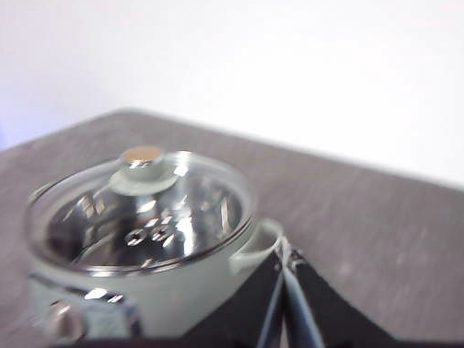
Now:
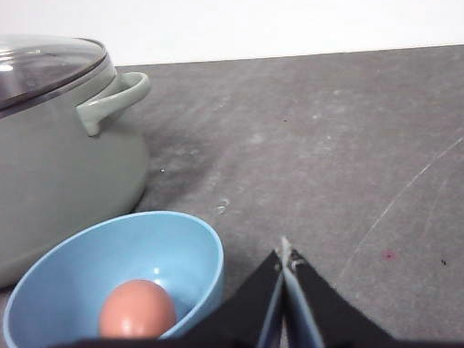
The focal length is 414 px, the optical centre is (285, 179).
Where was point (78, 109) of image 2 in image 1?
[229, 259]
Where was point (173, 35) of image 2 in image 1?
[292, 126]
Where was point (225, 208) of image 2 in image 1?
hidden
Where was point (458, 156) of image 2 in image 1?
out of view
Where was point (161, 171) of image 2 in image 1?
hidden
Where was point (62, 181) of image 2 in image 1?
[205, 308]
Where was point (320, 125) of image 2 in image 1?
[402, 272]
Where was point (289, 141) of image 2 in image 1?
[372, 281]
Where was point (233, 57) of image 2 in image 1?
[338, 157]
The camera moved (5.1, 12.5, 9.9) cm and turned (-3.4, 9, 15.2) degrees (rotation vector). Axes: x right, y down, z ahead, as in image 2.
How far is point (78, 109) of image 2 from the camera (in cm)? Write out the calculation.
In image 1: (229, 259)
Lens distortion: small
Without the rotation = (229, 259) rotated by (3.4, -9, -15.2) degrees = (183, 257)
Shift in y = 257 - 109 = 148 px
Pixels from centre = 257 - 179 = 78 px
Depth = (focal length * move down - pixels from centre * move ahead) / shift = (414 * 12.5 - 78 * 9.9) / 148 = (5175 - 772.2) / 148 = 4402.8 / 148 = 29.7 cm
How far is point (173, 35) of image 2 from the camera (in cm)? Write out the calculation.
In image 1: (292, 126)
Lens distortion: small
Without the rotation = (292, 126) rotated by (3.4, -9, -15.2) degrees = (209, 109)
Shift in y = 109 - 35 = 74 px
Pixels from centre = 109 - 179 = -70 px
Depth = (focal length * move down - pixels from centre * move ahead) / shift = (414 * 12.5 - (-70) * 9.9) / 74 = (5175 - (-693)) / 74 = 5868 / 74 = 79.3 cm
